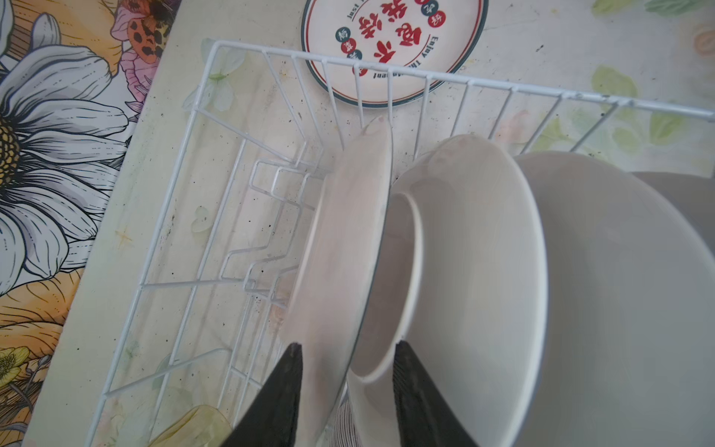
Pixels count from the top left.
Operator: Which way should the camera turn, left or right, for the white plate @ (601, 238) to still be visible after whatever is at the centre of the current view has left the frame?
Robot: Right
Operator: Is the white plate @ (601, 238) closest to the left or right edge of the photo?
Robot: Right
